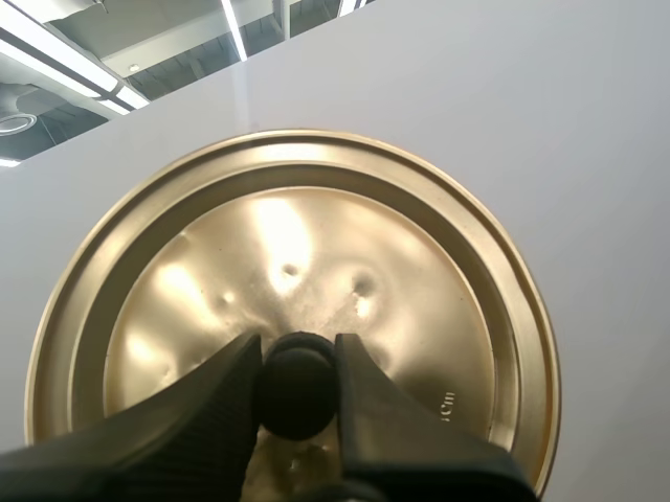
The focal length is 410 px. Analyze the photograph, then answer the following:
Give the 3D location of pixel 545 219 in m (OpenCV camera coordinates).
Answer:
(0.199, -0.030, 0.396)

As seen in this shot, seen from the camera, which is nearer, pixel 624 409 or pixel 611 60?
pixel 611 60

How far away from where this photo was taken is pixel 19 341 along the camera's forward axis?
334 mm

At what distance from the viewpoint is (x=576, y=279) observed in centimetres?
41.4

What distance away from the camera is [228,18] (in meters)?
1.33

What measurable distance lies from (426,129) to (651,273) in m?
0.29

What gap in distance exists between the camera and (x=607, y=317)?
427 mm

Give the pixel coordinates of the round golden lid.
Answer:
(294,241)

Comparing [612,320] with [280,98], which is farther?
[612,320]

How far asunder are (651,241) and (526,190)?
0.508ft

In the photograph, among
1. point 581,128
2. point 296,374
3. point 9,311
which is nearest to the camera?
point 296,374

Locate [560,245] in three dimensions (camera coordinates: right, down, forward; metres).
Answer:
(0.217, -0.005, 0.402)

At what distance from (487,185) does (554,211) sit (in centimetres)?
7.5

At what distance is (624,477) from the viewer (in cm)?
46.1

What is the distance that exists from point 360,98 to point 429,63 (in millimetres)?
74

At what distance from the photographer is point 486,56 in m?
0.38

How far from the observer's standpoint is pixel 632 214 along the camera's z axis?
1.338ft

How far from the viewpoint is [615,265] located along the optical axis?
1.369 ft
